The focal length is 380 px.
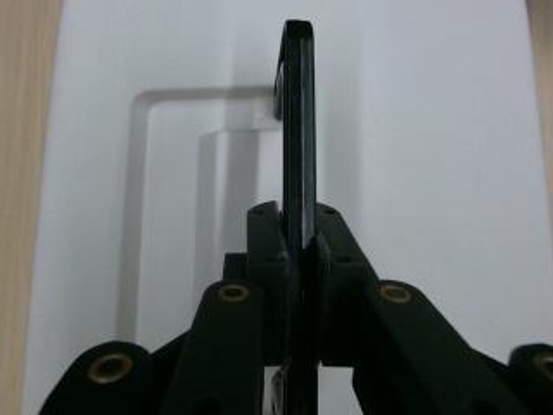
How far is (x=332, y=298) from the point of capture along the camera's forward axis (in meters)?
0.08

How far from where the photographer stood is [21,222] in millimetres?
277

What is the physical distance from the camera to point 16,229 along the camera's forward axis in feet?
0.91

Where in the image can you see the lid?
(427, 173)

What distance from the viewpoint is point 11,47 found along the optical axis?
298 millimetres

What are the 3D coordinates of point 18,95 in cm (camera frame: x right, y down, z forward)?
(-20.9, -9.0, 29.1)

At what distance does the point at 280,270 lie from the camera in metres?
0.08

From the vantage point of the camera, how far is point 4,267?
27.2 cm

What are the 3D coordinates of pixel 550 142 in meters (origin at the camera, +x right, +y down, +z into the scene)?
(0.192, -0.046, 0.272)

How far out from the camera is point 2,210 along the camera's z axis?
279 mm

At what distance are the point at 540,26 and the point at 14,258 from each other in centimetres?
42.9

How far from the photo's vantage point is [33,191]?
0.918 ft
